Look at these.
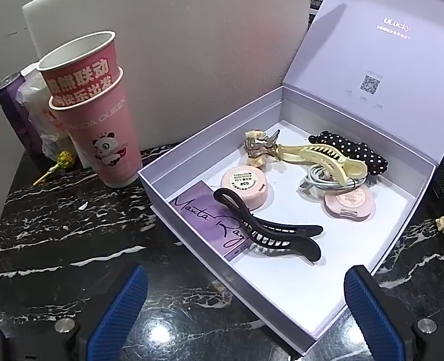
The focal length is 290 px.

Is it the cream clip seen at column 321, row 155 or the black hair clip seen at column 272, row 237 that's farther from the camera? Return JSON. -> {"answer": "cream clip"}
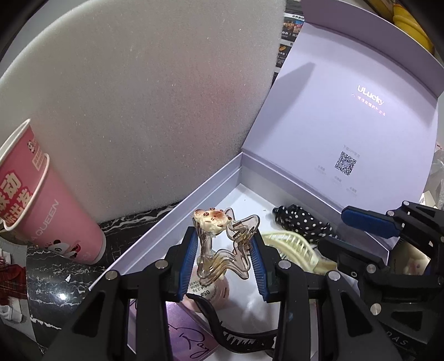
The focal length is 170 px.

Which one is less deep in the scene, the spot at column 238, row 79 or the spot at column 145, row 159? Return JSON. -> {"answer": "spot at column 238, row 79"}
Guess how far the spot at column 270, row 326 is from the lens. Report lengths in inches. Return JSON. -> {"answer_in": 5.0}
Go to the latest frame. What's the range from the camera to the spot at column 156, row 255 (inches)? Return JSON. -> {"answer_in": 6.3}
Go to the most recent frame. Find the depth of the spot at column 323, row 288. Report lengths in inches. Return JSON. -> {"answer_in": 2.4}
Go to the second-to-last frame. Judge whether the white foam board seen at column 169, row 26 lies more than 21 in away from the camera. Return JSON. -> {"answer": false}
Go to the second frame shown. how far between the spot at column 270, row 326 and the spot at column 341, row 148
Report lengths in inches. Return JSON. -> {"answer_in": 7.8}
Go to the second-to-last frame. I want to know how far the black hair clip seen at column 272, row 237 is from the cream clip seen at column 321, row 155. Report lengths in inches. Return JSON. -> {"answer_in": 4.5}
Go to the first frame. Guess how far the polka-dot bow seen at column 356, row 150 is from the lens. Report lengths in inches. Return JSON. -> {"answer_in": 11.7}
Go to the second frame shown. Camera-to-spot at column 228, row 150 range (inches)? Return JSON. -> {"answer_in": 7.8}
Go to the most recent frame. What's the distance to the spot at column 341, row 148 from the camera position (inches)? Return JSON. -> {"answer_in": 5.5}
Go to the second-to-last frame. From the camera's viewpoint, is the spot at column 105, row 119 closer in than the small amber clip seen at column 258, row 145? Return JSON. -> {"answer": true}
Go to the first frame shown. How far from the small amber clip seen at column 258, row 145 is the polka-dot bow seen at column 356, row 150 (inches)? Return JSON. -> {"answer_in": 4.5}
